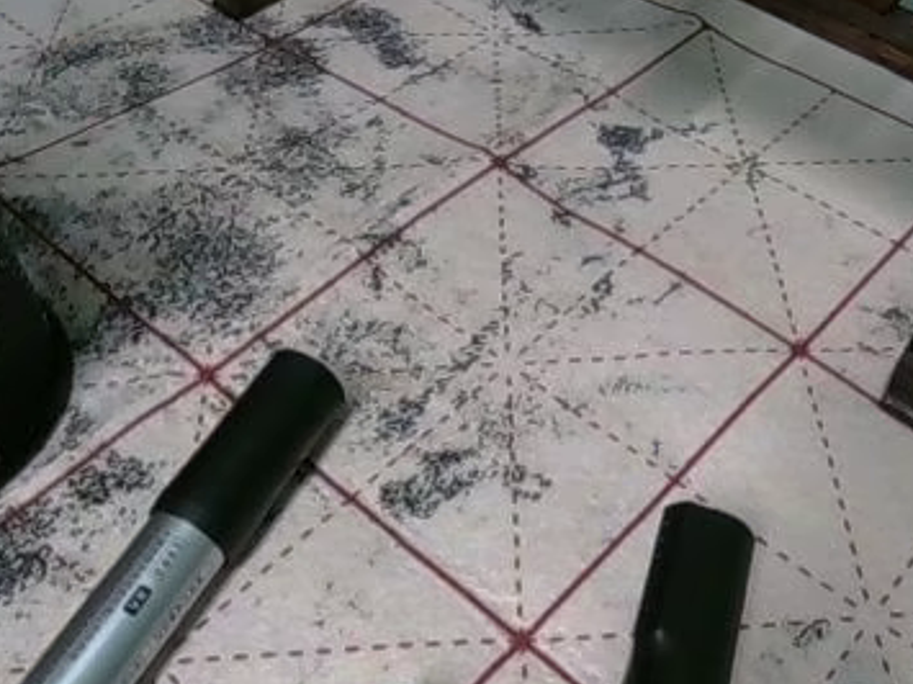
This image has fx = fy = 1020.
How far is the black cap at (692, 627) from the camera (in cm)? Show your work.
True span ~ 1.8 cm
Edge pixels: (640, 615), (735, 637)
Span in the image = sqrt((735 - 640)**2 + (637 - 615)**2) = 98 px
Depth = focal length * true span / span in the image = 1020 * 1.8 / 98 = 18.7 cm
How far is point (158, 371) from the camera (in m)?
0.242
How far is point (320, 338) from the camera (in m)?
0.249
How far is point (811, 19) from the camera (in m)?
0.245
